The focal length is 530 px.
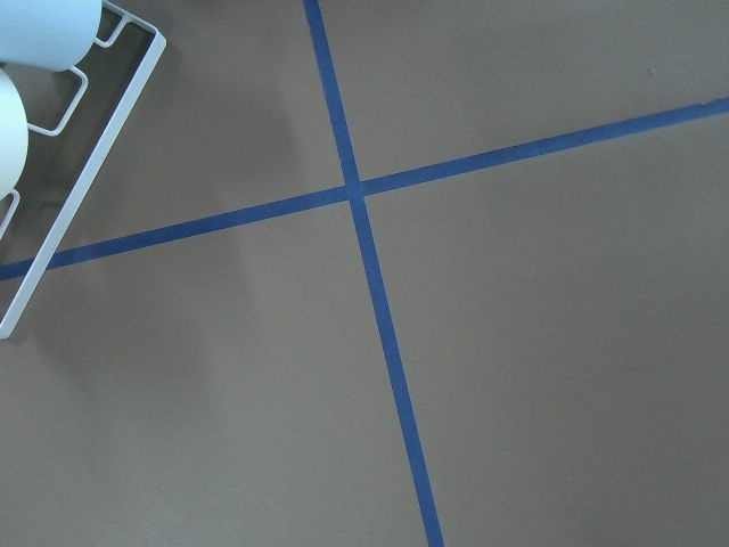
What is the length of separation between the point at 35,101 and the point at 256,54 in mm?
150

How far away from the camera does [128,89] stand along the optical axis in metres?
0.347

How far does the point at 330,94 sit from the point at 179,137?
0.342 ft

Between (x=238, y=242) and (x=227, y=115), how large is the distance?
84 mm

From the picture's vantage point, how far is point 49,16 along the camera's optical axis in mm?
245

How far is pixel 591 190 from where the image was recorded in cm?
34.6

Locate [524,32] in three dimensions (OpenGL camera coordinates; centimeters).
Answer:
(10.5, 16.0, -34.8)

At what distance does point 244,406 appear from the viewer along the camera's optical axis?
1.144 feet

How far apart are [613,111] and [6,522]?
485mm

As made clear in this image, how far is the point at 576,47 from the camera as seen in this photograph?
0.347 metres

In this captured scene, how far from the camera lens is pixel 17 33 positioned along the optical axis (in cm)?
24.0

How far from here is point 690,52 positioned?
34.6cm

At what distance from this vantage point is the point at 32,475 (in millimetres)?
350

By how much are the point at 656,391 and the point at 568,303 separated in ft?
0.264

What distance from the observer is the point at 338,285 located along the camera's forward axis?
349mm

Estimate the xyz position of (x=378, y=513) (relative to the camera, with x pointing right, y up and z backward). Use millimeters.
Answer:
(9, -155, -347)

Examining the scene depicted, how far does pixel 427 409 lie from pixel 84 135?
28.9 cm

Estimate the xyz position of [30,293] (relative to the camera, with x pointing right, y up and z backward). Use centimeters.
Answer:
(-22.0, -1.1, -34.8)
